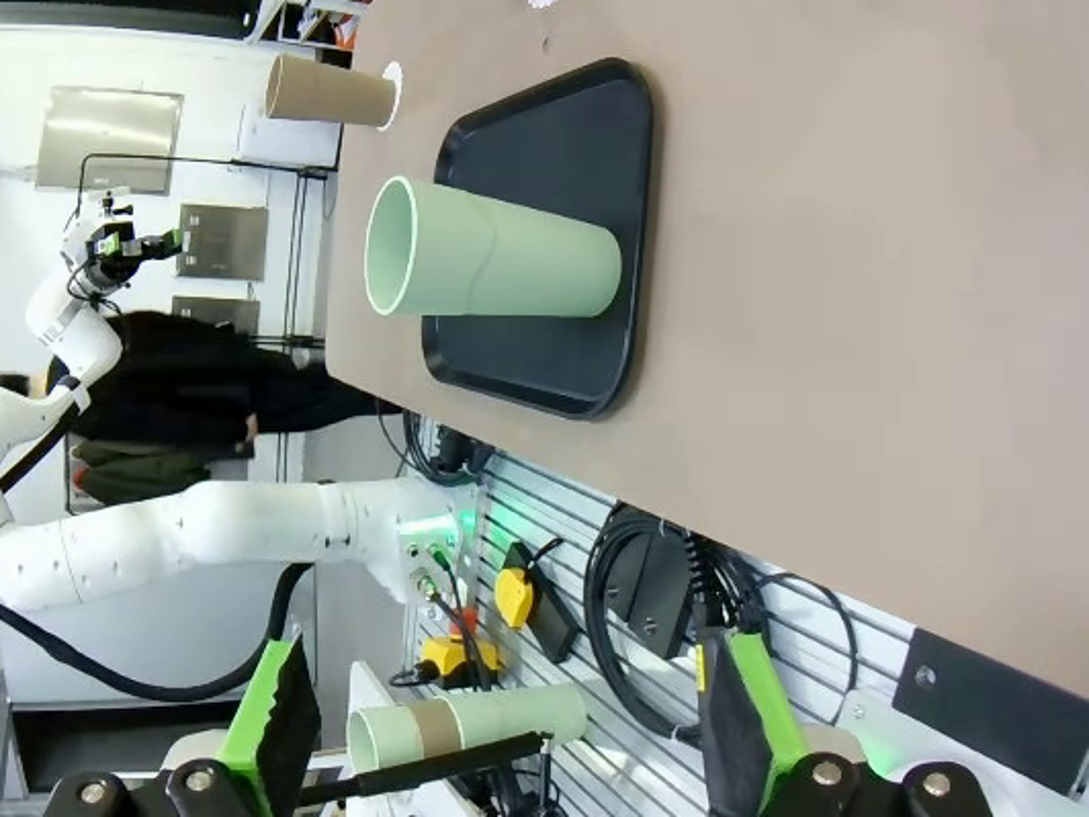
Input: What would the mint cup at <447, 250> measure tip to tip? Say it as you would aloud.
Output: seventeen centimetres
